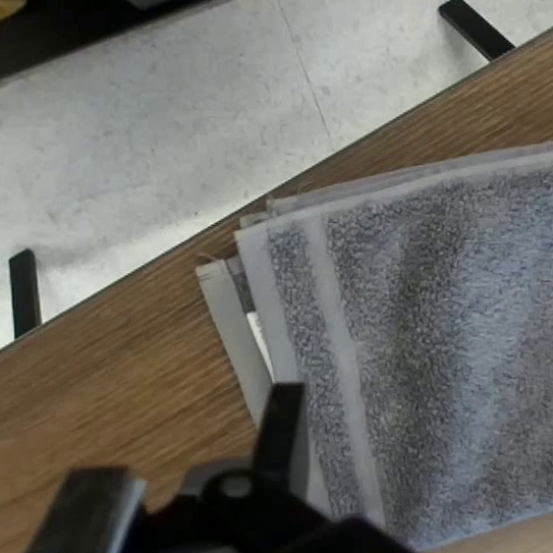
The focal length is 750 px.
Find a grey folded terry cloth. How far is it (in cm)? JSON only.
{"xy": [478, 346], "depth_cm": 37.0}
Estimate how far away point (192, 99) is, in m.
1.010
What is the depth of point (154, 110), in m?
1.007
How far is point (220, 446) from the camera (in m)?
0.378
